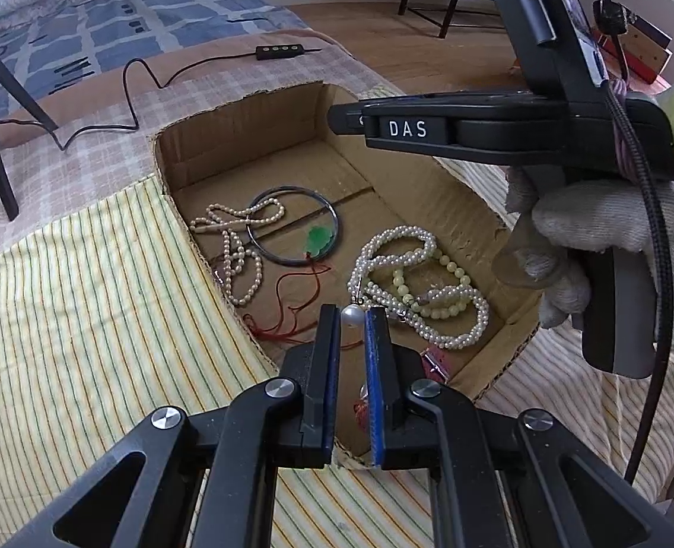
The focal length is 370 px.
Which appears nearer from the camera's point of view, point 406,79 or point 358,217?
point 358,217

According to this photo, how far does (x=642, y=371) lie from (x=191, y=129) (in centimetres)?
32.0

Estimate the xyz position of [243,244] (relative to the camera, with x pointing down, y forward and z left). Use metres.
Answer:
(-0.020, 0.257, 0.067)

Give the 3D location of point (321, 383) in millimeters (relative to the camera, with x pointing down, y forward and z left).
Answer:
(26, 85, 4)

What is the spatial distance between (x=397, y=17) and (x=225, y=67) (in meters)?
1.568

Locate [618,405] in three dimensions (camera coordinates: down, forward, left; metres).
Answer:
(0.121, 0.226, -0.232)

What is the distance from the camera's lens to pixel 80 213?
248 mm

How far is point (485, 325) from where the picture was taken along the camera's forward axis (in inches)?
9.48

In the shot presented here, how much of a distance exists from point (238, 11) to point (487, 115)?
71.5 cm

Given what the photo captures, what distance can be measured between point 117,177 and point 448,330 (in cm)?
30.5

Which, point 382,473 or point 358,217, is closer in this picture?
point 382,473

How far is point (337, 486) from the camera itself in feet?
0.613

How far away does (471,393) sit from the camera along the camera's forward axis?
0.173 meters

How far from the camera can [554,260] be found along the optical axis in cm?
12.7

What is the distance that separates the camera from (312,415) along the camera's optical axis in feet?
0.253

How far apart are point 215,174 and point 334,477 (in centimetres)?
24.4

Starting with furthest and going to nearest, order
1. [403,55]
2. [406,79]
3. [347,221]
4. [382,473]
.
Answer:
[403,55]
[406,79]
[347,221]
[382,473]

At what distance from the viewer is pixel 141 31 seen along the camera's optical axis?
1.604ft

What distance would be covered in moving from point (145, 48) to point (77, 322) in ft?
1.557

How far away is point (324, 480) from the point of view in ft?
0.618

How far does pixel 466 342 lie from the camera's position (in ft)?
0.765

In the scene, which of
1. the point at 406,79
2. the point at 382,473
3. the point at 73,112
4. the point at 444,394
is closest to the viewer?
the point at 444,394

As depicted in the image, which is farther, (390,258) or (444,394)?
(390,258)
